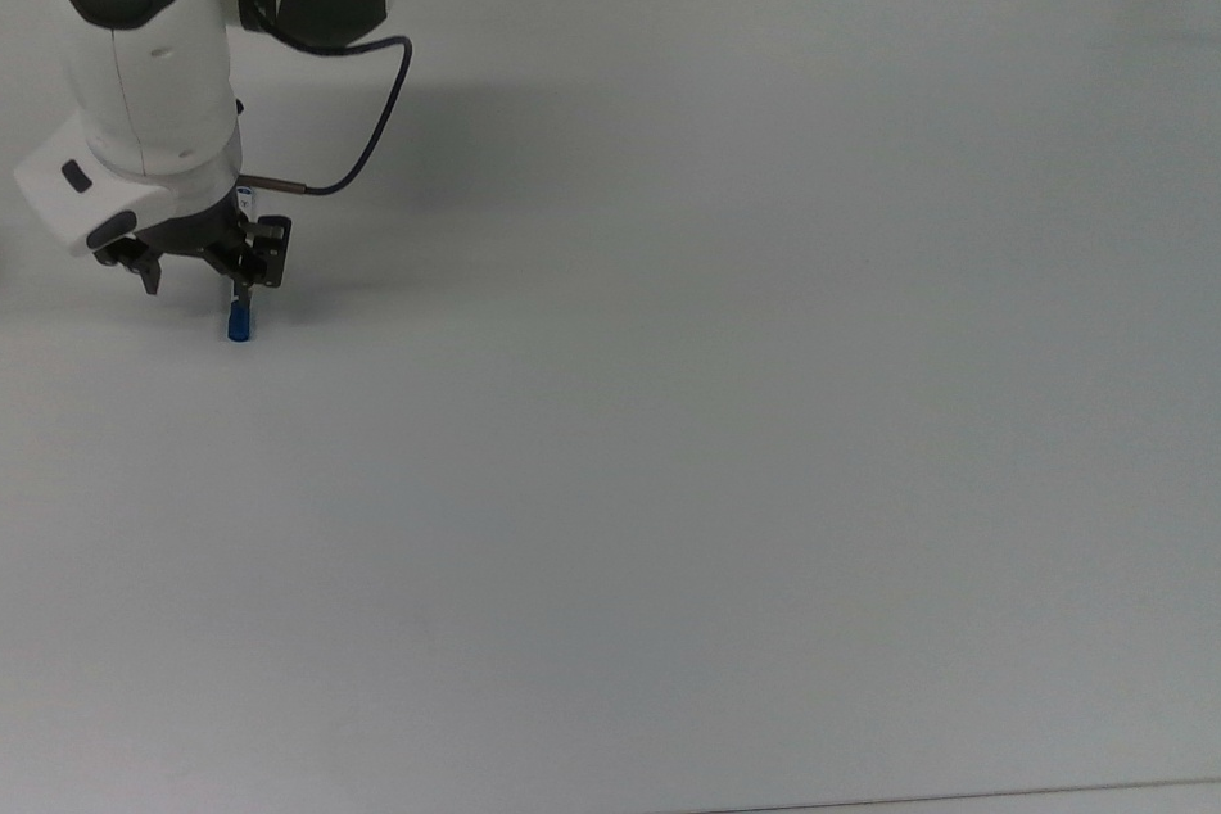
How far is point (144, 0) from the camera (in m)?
0.543
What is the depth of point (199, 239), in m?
0.733
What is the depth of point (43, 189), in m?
0.658
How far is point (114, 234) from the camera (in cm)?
67.0
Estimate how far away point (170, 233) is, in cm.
72.0
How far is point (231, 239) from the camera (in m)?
0.772
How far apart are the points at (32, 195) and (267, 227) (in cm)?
16.5
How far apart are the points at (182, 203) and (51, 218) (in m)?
0.074
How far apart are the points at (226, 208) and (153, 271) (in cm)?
14.8
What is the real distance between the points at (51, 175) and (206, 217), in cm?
9.7
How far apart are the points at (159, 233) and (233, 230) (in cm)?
5.7
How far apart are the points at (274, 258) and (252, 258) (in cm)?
4.5
